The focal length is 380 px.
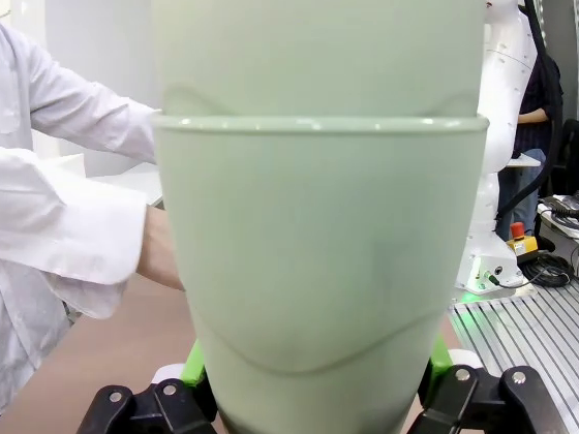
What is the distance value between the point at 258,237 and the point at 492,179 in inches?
31.82

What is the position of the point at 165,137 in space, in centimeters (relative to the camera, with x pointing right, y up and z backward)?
(-2.3, 1.5, -6.5)

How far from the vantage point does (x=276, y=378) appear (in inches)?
3.15

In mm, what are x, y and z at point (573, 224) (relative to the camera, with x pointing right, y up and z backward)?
(819, -24, -863)

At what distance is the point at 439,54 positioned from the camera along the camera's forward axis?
0.06 meters

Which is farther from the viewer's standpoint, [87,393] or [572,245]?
[572,245]

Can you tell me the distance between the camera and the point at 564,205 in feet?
3.15

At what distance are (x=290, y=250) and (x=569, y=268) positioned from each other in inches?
42.29

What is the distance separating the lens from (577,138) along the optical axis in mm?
2114

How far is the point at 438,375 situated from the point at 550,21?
14.815ft

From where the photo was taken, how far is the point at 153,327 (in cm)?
54.1

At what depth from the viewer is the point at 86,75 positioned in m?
1.85

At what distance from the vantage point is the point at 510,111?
22.85 inches

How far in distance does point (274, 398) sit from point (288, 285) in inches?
1.37

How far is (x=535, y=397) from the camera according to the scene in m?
0.07

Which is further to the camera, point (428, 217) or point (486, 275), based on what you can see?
point (486, 275)

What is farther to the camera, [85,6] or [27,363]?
[85,6]
